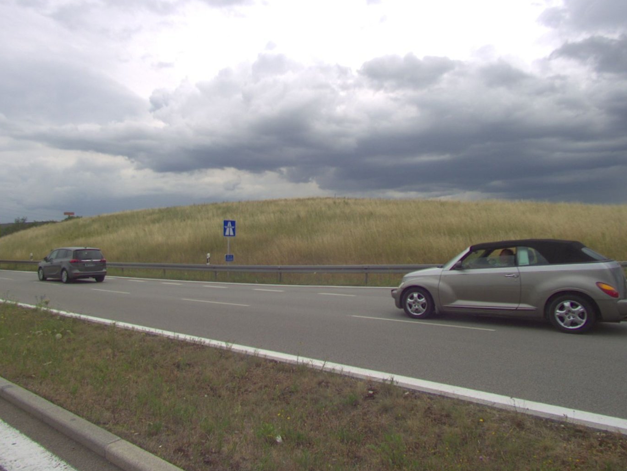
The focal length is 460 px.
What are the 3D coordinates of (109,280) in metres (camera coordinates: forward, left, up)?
(20.47, 9.49, -2.02)

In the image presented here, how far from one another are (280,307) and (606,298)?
6582 millimetres

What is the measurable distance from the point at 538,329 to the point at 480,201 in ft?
128

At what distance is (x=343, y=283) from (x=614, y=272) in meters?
12.5

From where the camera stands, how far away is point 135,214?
65.7 metres

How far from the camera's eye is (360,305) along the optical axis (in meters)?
11.9

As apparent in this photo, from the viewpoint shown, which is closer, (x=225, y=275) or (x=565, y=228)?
(x=225, y=275)

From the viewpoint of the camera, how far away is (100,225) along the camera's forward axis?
52212 millimetres

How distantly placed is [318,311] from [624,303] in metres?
5.72

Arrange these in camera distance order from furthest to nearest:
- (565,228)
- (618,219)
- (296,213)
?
(296,213)
(618,219)
(565,228)

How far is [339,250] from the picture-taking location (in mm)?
26214

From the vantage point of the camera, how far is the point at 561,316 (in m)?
7.76

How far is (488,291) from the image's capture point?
27.6 ft

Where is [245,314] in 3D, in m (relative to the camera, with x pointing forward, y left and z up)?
(10.10, 1.53, -1.71)

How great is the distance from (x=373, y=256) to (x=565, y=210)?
16.5 meters

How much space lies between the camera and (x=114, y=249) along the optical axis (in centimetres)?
3751

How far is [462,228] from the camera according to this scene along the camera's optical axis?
92.1ft

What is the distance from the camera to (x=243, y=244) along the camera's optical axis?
106 feet

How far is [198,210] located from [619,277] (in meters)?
52.0

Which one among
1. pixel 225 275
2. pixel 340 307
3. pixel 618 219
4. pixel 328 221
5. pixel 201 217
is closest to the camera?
pixel 340 307

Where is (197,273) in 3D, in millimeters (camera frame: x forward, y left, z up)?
(26866, 6984, -2235)

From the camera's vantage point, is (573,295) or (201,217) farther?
(201,217)

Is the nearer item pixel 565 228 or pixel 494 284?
pixel 494 284
